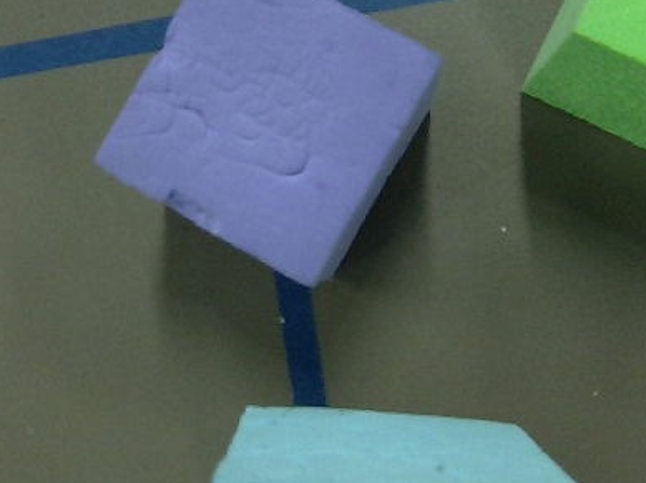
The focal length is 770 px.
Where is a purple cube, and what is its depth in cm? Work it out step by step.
Pixel: (269, 120)
Endpoints: (207, 230), (335, 1)
Size in pixels = √((335 - 207)² + (230 - 1)²) = 262 px
Actual size ≈ 5.9 cm
Distance = focal length · actual size / size in pixels = 770 · 5.9 / 262 = 17.3 cm
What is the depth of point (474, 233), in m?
0.223
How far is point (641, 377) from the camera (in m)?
0.215
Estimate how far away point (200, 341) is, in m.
0.228
